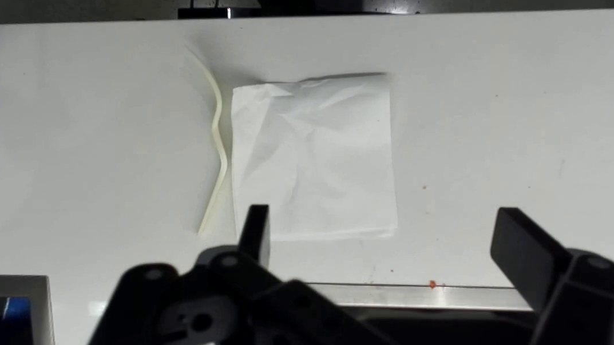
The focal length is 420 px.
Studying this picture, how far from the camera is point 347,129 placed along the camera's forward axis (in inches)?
12.40

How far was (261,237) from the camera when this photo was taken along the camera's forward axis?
0.131 metres

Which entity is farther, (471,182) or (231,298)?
(471,182)

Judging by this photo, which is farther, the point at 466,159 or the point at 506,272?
the point at 466,159

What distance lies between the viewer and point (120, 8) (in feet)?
3.718

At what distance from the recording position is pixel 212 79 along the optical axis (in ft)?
0.997

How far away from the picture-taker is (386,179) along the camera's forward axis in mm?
317

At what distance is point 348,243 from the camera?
0.325 m

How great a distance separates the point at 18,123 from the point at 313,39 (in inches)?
9.46

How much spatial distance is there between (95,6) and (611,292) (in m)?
1.312

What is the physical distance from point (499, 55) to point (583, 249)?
0.157 meters

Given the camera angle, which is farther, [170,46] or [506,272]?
[170,46]

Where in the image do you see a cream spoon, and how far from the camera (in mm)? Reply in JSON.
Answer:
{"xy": [216, 125], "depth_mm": 309}

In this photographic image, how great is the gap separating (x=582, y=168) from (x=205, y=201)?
28.1 centimetres

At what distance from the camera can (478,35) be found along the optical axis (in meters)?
0.303

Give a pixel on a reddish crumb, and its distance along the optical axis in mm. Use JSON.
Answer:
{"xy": [432, 284], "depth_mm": 324}

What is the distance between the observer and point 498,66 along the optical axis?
0.304 meters

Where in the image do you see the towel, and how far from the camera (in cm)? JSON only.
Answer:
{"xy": [312, 160], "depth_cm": 31.9}

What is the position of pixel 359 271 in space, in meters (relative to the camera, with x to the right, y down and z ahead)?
(0.041, 0.077, 0.326)

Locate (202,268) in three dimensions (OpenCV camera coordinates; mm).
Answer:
(-29, 27, 116)
